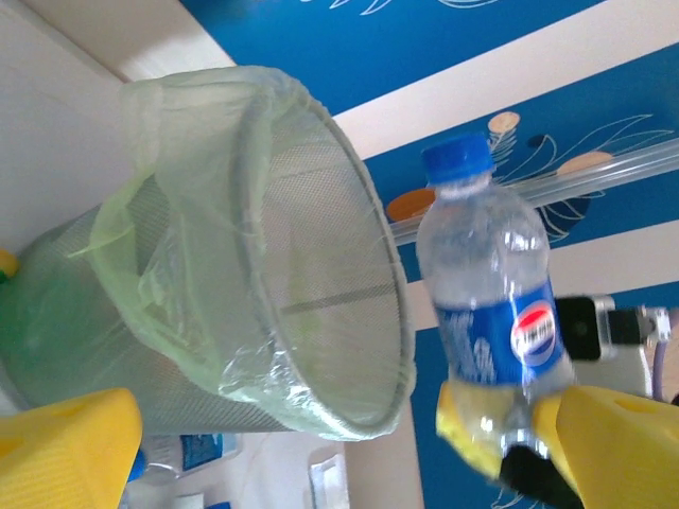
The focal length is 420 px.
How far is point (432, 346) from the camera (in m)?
0.873
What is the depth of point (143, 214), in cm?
25.6
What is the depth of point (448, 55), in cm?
56.9
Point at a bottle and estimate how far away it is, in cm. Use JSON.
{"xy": [482, 238], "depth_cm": 17.9}
